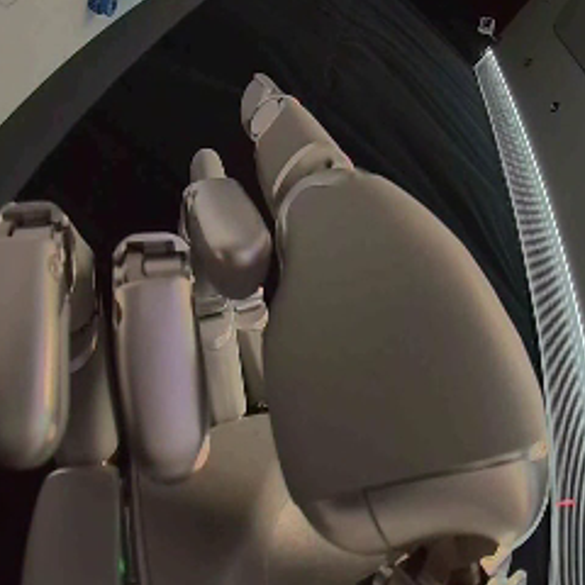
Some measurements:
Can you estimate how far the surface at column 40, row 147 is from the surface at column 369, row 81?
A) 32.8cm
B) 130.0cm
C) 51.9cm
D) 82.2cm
B) 130.0cm
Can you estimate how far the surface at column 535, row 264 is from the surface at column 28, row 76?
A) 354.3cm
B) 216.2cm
B) 216.2cm
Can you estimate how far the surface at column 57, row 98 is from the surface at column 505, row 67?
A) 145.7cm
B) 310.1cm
B) 310.1cm
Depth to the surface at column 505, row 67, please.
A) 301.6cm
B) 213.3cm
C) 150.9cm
B) 213.3cm
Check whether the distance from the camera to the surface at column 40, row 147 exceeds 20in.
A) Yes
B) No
B) No
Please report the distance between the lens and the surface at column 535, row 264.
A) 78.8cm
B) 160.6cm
B) 160.6cm
